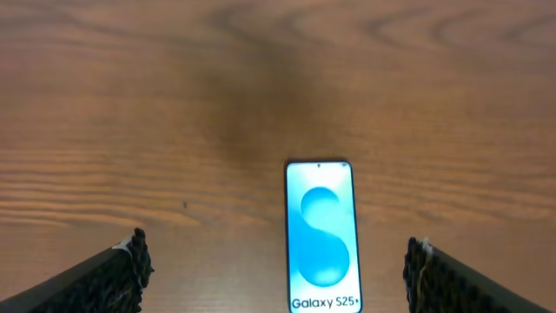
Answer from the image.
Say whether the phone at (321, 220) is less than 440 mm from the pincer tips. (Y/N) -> Y.
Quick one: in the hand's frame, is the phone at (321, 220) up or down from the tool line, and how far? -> Down 120 mm.
